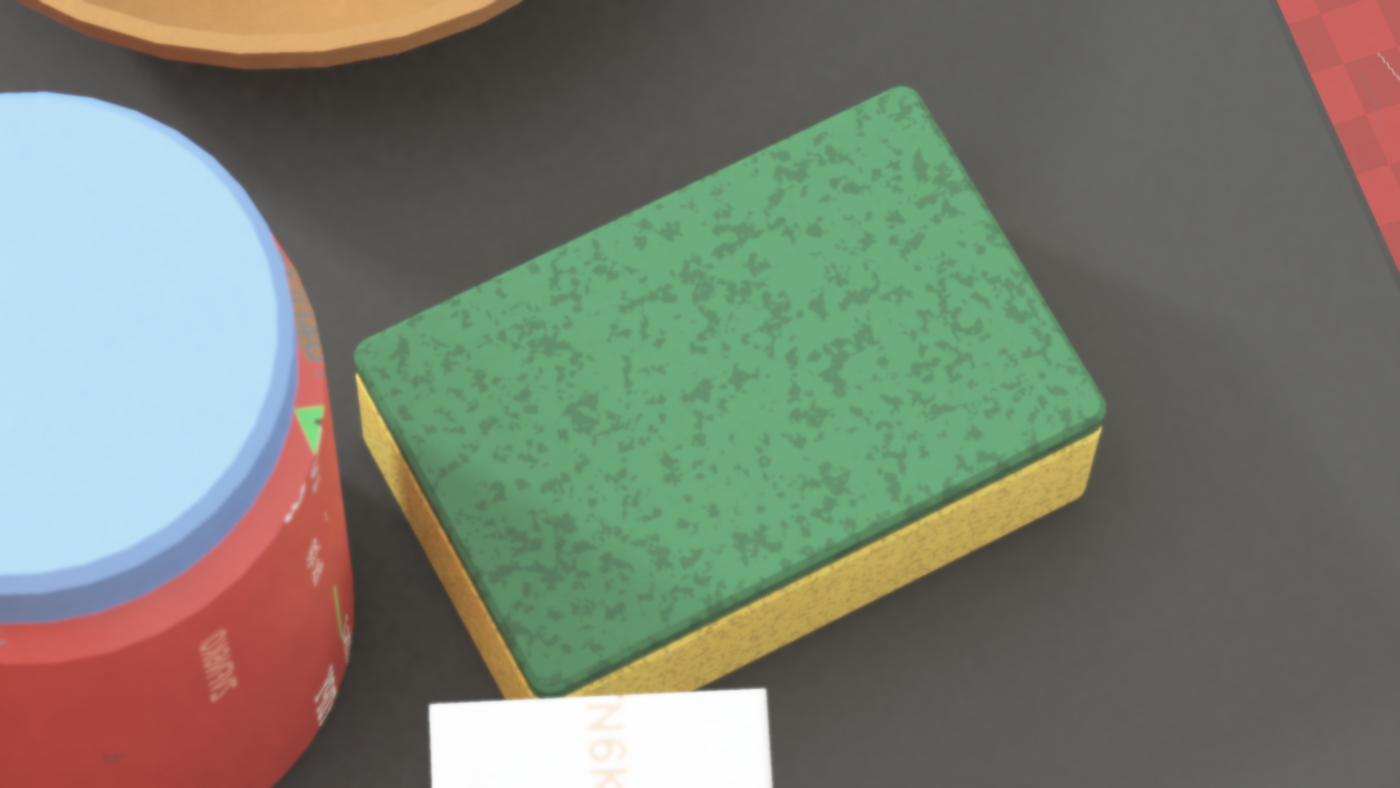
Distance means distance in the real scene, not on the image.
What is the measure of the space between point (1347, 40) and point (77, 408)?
3.645ft

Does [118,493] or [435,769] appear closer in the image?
[435,769]

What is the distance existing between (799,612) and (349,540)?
0.234 feet

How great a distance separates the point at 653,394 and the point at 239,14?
0.100m

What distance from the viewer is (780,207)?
0.713 m

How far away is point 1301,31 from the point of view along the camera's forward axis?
1.674 meters

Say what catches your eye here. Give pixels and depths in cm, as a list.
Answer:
- sponge (730, 413): 70.0 cm

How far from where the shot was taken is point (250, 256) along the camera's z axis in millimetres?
622

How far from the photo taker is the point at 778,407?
0.701m

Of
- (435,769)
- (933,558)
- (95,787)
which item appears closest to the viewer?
(435,769)

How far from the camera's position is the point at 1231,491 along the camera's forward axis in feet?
2.406

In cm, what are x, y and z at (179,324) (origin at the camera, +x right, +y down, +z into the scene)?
(-6.8, -0.9, 61.8)

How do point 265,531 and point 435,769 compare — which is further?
point 265,531

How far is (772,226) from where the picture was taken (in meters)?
0.712

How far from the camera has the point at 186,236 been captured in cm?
62.2

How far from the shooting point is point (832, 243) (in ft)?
2.332

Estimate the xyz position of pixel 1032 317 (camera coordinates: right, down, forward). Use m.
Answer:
(0.049, -0.011, 0.707)

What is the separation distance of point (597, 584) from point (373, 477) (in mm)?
57
